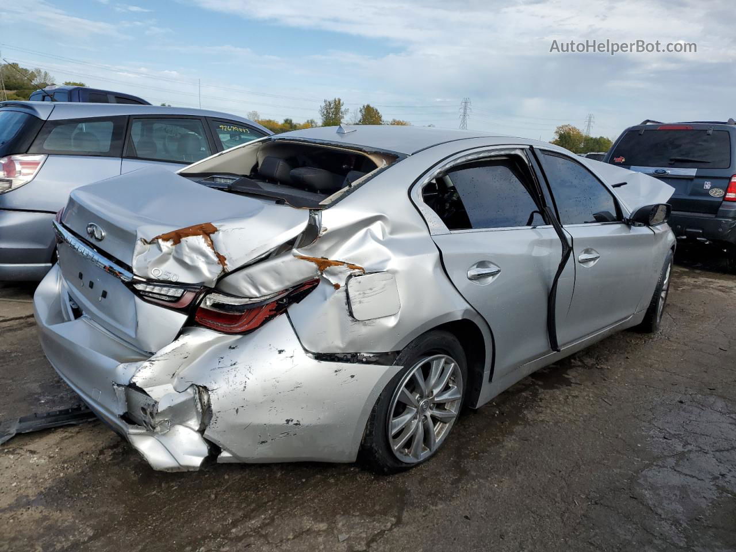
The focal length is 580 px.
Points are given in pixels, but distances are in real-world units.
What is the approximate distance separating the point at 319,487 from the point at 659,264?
125 inches

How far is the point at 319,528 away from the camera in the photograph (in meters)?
2.27

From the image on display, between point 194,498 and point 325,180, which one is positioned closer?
point 194,498

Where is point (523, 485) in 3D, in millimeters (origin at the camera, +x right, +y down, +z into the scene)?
(709, 956, 2650)

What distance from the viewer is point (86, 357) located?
226 cm

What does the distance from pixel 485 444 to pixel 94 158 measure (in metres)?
3.85

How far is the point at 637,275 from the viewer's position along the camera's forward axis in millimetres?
4000

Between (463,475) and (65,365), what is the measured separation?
1812 millimetres

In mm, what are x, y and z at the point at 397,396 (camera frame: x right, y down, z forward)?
(125, 508, 2453)

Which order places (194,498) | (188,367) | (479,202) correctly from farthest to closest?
(479,202)
(194,498)
(188,367)

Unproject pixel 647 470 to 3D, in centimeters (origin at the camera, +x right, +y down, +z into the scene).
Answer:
(137, 95, 285)

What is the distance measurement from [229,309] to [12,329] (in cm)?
286

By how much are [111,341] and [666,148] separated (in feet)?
23.4

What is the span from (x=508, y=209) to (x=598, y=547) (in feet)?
5.30

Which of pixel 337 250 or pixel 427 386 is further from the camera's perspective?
pixel 427 386

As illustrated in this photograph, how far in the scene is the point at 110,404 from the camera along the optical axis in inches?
84.7

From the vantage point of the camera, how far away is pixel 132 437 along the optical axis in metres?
2.07

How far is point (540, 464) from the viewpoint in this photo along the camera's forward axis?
2.83 meters

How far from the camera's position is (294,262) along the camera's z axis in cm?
213

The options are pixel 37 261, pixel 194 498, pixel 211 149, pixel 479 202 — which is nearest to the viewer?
pixel 194 498

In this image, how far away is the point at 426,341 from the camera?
249cm

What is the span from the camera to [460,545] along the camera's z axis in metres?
2.24

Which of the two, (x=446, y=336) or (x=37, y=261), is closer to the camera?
(x=446, y=336)
